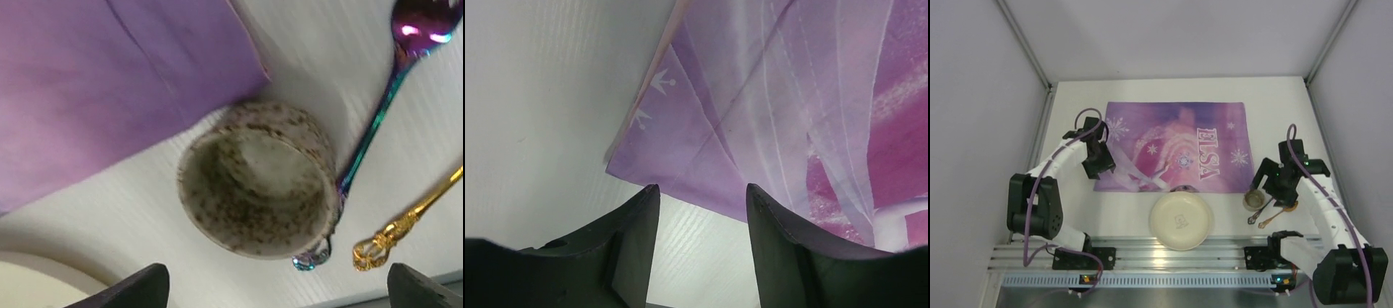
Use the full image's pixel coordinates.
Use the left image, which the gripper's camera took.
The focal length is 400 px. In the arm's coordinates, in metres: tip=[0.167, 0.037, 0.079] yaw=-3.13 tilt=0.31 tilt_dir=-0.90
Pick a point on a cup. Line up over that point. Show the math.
Cup: pixel (258, 181)
Where the gripper would land: (304, 176)
Gap right in the image ≈ -0.024 m
Gap up in the image ≈ -0.006 m
Image right, in the arm's axes = (cos(yaw), sin(yaw)) = (cos(-3.13), sin(-3.13)) = (-1.000, -0.012)
Image up, in the arm's axes = (-sin(yaw), cos(yaw)) = (0.012, -1.000)
Move = gap right × image right + gap up × image up = -0.024 × (-1.000, -0.012) + (-0.006) × (0.012, -1.000) = (0.024, 0.006) m
New position = tip + move = (0.167, 0.037) + (0.024, 0.006) = (0.191, 0.043) m
Distance to move = √(0.024² + 0.006²) = 0.025 m
Lined up already (within 0.02 m)? 0.025 ≥ 0.02, so no
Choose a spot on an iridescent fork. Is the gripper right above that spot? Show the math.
Iridescent fork: pixel (408, 38)
Where the gripper would land: (304, 176)
Gap right in the image ≈ 0.040 m
Gap up in the image ≈ 0.069 m
Image right, in the arm's axes = (cos(yaw), sin(yaw)) = (cos(-3.13), sin(-3.13)) = (-1.000, -0.012)
Image up, in the arm's axes = (-sin(yaw), cos(yaw)) = (0.012, -1.000)
Move = gap right × image right + gap up × image up = 0.040 × (-1.000, -0.012) + 0.069 × (0.012, -1.000) = (-0.039, -0.069) m
New position = tip + move = (0.167, 0.037) + (-0.039, -0.069) = (0.128, -0.032) m
Distance to move = √((-0.039)² + (-0.069)²) = 0.079 m
Lined up (within 0.02 m)? 0.079 ≥ 0.02, so no
